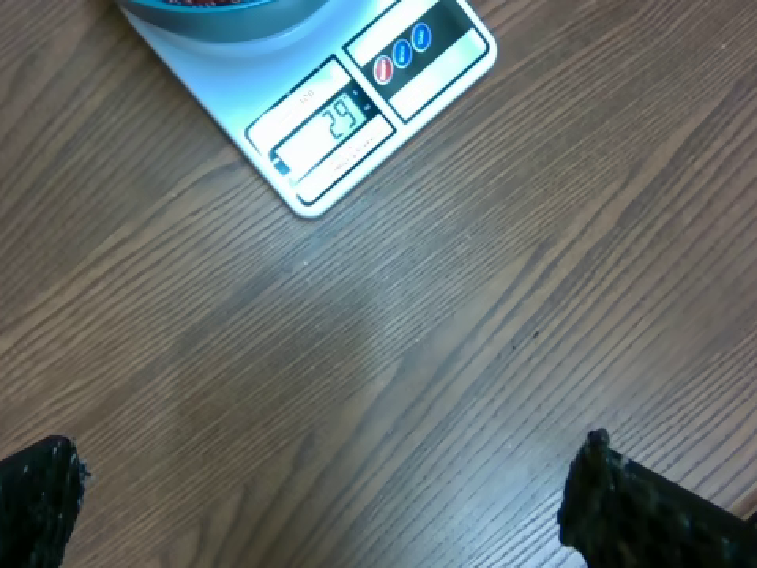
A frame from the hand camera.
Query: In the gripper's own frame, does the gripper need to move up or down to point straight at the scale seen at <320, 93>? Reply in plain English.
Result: The gripper should go up.
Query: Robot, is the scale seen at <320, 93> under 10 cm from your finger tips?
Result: no
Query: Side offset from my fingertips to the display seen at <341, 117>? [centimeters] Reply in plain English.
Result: 0.5 cm right or so.
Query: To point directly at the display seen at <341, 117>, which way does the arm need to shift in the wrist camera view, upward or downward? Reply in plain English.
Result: Looks like up.
